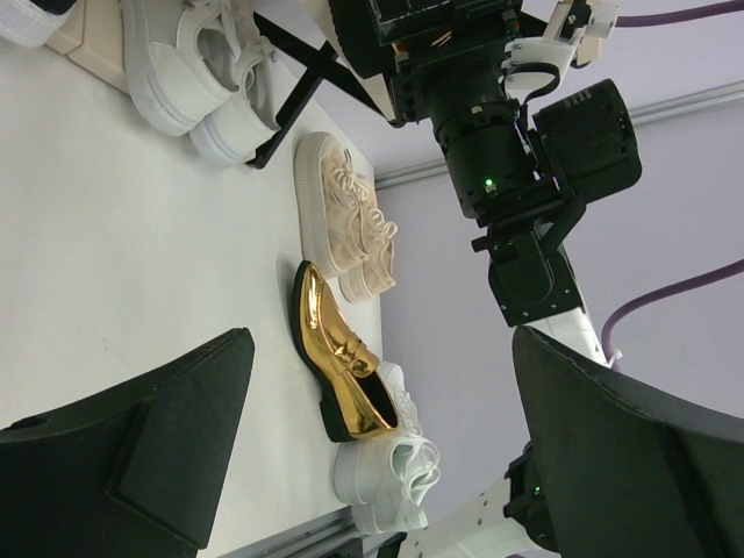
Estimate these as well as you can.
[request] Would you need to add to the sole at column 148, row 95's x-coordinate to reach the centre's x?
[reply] Yes
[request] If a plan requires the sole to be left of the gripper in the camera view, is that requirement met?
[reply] Yes
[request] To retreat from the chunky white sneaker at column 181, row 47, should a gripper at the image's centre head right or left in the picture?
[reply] Right
